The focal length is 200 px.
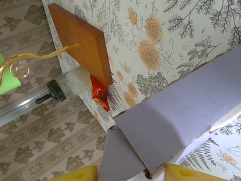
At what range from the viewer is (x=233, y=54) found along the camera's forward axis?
0.12 m

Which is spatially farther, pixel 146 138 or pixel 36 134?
pixel 36 134

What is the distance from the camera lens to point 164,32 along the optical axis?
222 millimetres

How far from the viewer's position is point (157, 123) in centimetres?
9.4

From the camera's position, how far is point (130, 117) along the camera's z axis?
9.3 cm

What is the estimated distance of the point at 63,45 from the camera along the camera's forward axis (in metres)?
0.53

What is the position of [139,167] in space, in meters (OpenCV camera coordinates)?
(0.008, 0.034, 0.084)

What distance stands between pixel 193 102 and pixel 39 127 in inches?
31.48

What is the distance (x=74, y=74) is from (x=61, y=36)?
99 millimetres

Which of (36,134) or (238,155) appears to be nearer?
(238,155)

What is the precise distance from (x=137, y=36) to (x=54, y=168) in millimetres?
640

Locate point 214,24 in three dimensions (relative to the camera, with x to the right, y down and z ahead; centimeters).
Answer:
(8.2, -5.7, 16.6)

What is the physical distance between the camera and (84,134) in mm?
797

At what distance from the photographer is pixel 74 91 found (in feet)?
1.66

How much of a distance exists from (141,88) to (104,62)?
0.313ft

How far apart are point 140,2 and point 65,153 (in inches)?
26.39

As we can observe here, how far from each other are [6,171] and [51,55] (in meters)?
0.53

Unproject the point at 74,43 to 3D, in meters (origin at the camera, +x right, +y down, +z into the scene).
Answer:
(-0.103, -0.103, 0.440)

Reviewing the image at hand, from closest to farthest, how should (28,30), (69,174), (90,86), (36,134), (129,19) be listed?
1. (69,174)
2. (129,19)
3. (90,86)
4. (28,30)
5. (36,134)

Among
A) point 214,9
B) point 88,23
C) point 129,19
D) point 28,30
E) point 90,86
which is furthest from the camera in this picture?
point 28,30

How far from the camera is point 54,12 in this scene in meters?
0.45

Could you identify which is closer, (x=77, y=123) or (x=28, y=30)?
(x=28, y=30)

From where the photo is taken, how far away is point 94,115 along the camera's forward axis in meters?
0.74
